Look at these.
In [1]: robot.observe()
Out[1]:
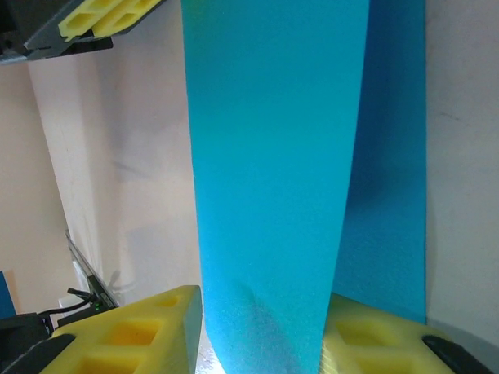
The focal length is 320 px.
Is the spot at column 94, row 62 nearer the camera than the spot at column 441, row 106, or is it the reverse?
spot at column 441, row 106
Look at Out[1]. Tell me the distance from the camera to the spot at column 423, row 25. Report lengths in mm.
68
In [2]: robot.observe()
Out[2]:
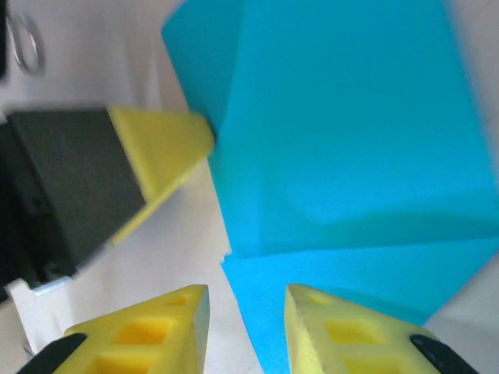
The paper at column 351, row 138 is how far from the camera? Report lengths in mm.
98
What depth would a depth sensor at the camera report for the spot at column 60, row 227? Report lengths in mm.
109
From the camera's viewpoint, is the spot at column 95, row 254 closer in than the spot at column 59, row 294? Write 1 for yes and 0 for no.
1
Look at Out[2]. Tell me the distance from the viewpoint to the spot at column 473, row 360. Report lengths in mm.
93
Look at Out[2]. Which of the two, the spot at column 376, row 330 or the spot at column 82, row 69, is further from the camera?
spot at column 82, row 69
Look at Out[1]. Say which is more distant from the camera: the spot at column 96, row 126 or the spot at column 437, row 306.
spot at column 96, row 126
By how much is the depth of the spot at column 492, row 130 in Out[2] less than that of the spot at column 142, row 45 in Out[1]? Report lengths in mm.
100
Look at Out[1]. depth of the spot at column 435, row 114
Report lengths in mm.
70
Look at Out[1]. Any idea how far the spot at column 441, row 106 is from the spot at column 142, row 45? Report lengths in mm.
160
